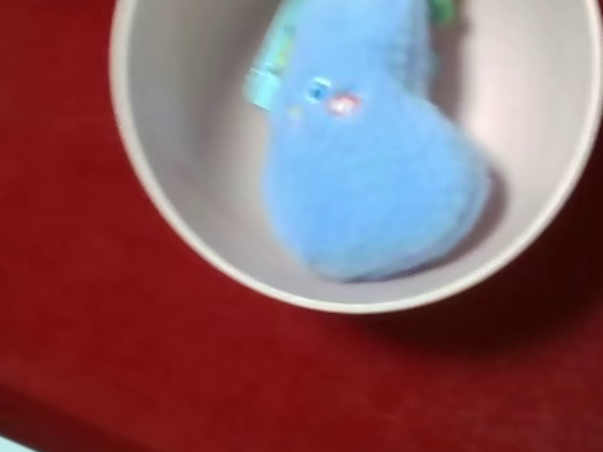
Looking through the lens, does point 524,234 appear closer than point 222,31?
Yes

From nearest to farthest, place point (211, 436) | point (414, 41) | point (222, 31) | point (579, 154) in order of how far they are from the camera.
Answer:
1. point (579, 154)
2. point (414, 41)
3. point (222, 31)
4. point (211, 436)

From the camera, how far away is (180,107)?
343 millimetres

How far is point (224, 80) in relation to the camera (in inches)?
14.29

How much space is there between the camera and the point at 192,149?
34.6cm

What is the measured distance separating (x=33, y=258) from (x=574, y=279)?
213 millimetres

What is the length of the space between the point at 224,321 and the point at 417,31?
13.9cm

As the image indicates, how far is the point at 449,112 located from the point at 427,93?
0.126ft

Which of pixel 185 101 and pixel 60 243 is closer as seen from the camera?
pixel 185 101

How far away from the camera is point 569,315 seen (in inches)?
14.63

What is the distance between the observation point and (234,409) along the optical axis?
389 millimetres

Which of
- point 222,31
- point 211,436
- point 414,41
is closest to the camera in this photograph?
point 414,41

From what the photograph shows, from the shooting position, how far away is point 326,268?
319mm

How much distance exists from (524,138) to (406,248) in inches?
2.45

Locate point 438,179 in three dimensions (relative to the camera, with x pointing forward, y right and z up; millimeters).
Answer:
(303, 42, 14)

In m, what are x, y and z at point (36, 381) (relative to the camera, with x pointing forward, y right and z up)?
(0.401, -0.110, -0.064)

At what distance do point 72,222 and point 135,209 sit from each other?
1.07 inches

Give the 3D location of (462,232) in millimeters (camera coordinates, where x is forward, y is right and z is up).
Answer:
(311, 51, -2)

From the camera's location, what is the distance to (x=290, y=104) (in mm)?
318

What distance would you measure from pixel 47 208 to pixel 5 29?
0.074m

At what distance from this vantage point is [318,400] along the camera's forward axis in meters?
0.385

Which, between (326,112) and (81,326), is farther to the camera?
(81,326)

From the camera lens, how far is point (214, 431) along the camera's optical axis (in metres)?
0.391
